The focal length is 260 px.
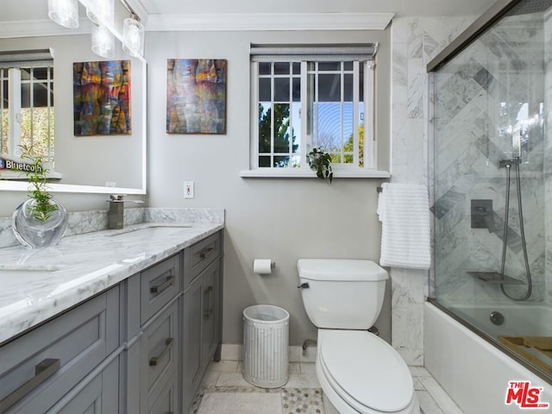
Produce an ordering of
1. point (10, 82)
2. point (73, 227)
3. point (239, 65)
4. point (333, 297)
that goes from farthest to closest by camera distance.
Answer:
1. point (239, 65)
2. point (333, 297)
3. point (73, 227)
4. point (10, 82)

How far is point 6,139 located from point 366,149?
1.80 m

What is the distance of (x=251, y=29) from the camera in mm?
1685

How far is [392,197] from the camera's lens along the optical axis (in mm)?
1596

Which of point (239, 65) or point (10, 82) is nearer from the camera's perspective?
point (10, 82)

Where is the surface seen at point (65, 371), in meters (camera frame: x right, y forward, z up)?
(-0.39, 0.48, -0.31)

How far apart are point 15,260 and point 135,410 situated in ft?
1.75

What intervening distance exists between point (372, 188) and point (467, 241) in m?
0.64

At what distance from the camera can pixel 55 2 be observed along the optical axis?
1.03 m

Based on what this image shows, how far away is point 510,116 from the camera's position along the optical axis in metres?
1.37

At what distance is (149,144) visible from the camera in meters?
1.73

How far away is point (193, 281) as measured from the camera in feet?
3.78

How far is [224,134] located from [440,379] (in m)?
1.98

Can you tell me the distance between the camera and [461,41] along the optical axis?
142 centimetres

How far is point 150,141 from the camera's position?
173 cm

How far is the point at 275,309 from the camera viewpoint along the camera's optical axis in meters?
1.64

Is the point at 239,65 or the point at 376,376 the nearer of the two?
the point at 376,376

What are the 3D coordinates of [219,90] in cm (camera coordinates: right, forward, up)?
(-37, 169, 77)

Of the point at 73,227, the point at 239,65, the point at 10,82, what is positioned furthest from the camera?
the point at 239,65

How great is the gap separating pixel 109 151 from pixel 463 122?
208 cm

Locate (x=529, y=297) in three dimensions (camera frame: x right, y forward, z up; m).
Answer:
(1.34, 1.36, -0.48)

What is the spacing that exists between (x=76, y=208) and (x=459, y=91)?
225 cm

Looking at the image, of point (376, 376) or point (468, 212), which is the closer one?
point (376, 376)
